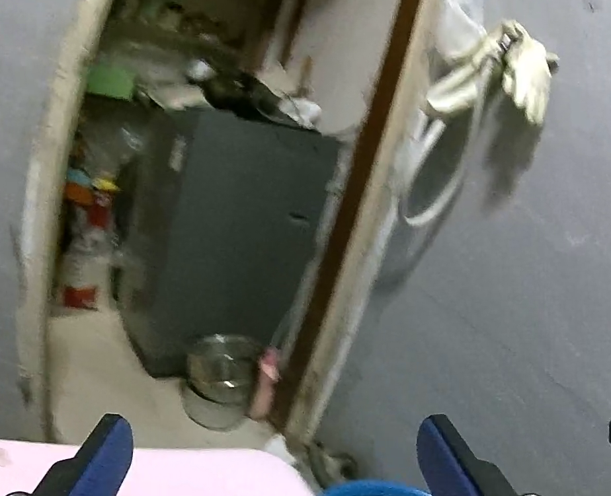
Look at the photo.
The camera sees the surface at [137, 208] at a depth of 54 inches.
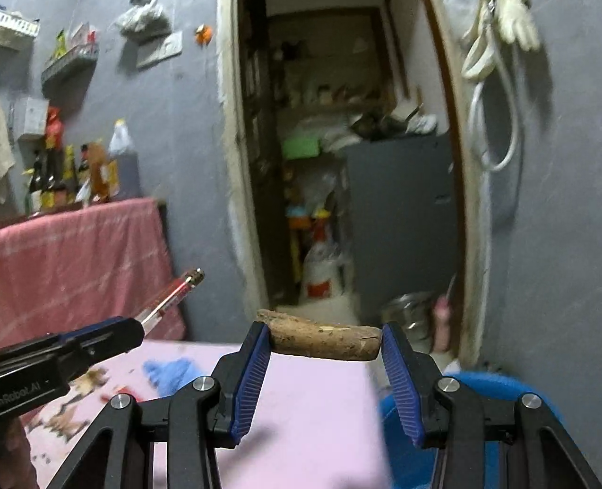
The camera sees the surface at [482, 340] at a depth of 33 inches.
